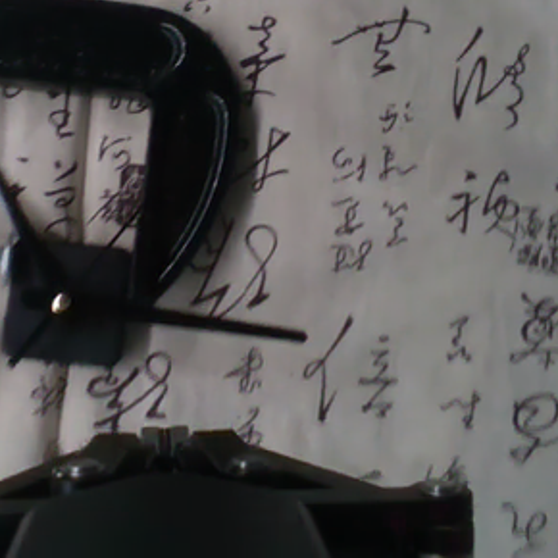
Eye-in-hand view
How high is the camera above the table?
About 409 millimeters
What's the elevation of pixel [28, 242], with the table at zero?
About 16 millimeters
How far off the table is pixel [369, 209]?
About 0 millimeters
